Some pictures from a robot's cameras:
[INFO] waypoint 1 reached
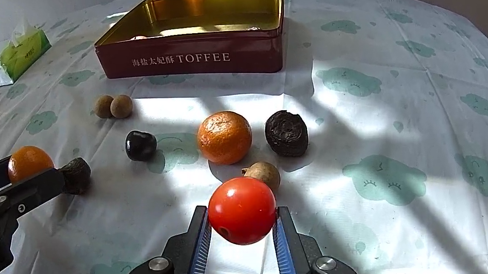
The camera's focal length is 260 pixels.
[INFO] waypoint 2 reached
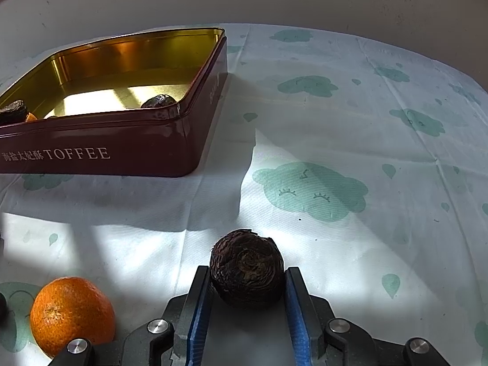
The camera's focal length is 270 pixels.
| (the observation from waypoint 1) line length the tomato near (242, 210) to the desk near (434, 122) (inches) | 9 |
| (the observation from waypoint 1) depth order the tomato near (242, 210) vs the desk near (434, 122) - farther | desk |
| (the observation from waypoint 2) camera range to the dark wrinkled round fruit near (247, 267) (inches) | 4 |
